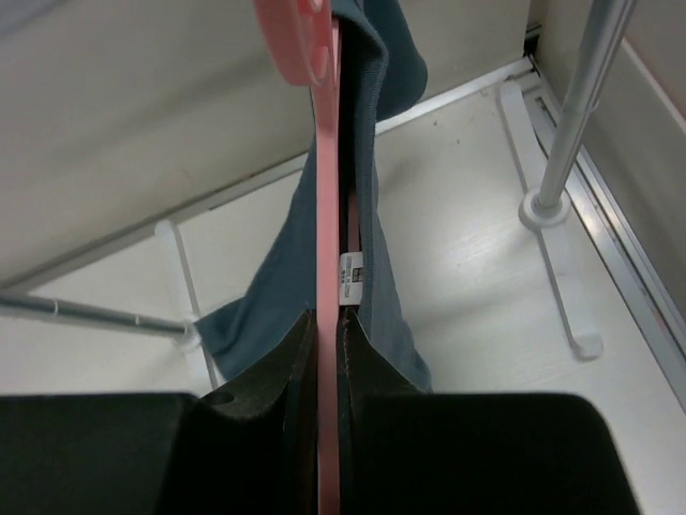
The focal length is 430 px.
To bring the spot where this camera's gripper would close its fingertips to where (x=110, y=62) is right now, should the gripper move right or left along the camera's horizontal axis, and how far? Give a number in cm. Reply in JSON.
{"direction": "left", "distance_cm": 23.9}

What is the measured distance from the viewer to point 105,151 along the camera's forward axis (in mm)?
546

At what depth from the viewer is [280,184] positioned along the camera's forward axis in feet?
2.185

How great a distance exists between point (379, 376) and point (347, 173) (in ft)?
0.292

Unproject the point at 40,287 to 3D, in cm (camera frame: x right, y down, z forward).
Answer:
(-53.9, 4.6, 74.1)

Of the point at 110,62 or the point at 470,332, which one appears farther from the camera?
the point at 470,332

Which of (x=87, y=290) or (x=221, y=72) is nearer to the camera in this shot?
(x=221, y=72)

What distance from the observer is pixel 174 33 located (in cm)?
42.9

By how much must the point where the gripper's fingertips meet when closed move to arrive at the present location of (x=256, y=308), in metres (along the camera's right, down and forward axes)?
(-0.122, 0.049, 0.461)

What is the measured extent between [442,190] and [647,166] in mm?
239

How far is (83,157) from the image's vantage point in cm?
54.4

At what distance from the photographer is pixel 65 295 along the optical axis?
2.365ft

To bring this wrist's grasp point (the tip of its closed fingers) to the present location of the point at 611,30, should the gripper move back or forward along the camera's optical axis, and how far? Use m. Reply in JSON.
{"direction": "forward", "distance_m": 0.084}

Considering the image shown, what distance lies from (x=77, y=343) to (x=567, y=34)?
2.779ft

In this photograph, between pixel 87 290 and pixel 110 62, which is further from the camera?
pixel 87 290

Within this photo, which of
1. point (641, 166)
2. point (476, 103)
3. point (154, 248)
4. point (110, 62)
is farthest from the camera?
point (154, 248)

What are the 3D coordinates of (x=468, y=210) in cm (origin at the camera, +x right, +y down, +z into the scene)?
(16.9, -6.8, 57.9)

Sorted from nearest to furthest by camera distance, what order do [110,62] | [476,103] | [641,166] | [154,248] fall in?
[110,62], [641,166], [476,103], [154,248]

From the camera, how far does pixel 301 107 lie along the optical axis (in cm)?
58.6

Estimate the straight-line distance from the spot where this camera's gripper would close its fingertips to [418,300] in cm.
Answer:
43.1

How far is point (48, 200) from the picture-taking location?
1.956 feet

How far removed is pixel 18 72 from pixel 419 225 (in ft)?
1.582

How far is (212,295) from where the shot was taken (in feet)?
2.125

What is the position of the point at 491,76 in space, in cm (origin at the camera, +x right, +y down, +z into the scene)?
(21.6, -27.2, 62.1)

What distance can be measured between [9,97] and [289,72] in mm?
493

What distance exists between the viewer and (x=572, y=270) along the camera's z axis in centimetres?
51.1

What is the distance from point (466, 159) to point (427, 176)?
0.060 m
